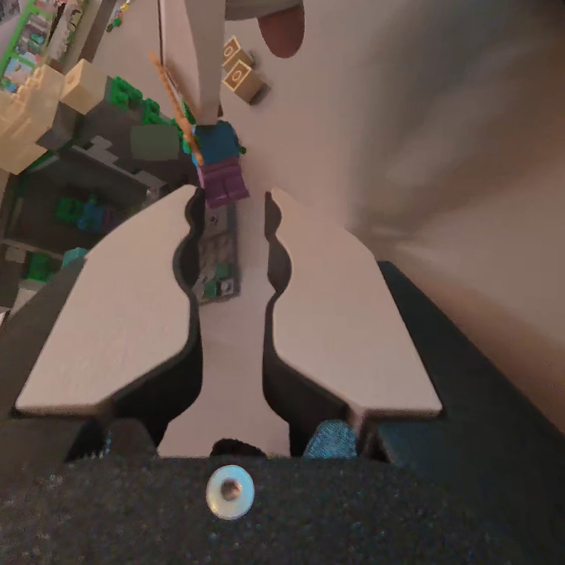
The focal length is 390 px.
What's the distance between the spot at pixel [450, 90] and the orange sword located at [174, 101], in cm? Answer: About 10.8 centimetres.
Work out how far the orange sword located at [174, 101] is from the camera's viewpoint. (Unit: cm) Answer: Depth: 11.4 centimetres.
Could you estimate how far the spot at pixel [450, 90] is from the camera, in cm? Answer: It's about 15.3 centimetres away.
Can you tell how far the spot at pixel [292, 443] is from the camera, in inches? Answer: Close to 6.3 inches.
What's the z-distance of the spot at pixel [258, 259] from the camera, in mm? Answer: Looks like 188 millimetres.
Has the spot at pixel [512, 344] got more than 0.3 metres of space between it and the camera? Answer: nope
